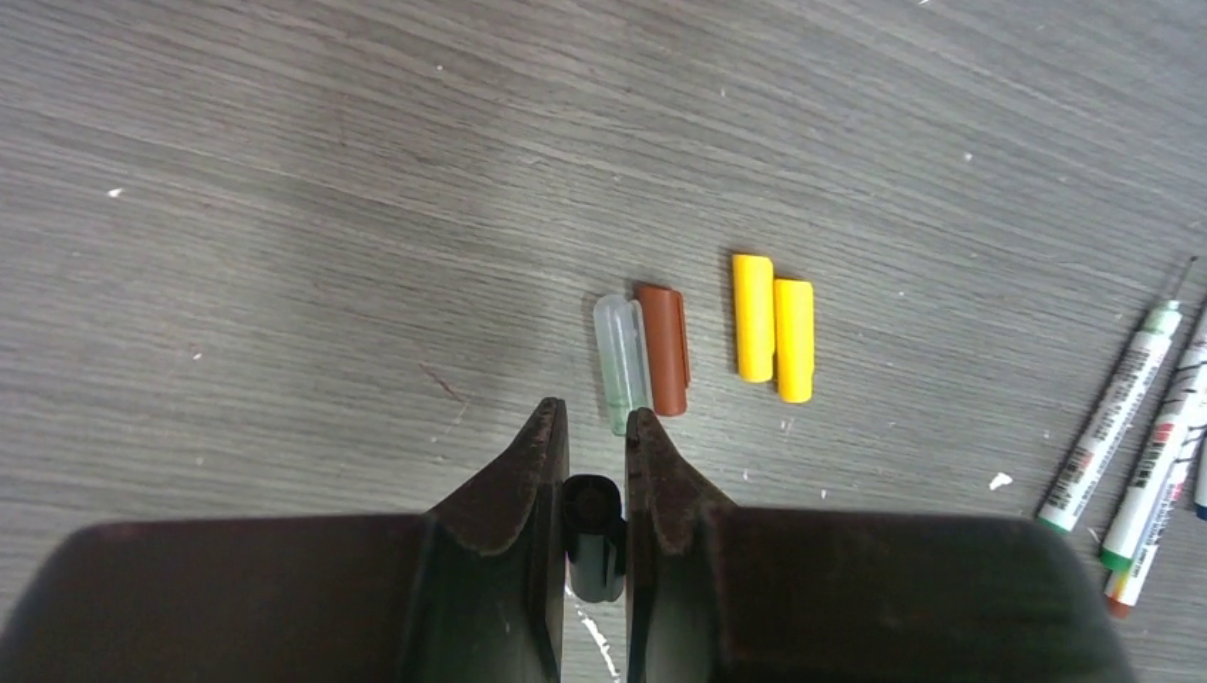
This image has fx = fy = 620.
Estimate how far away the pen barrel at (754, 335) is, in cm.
20.2
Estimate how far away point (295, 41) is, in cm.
15.8
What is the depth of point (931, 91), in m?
0.21
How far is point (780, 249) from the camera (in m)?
0.20
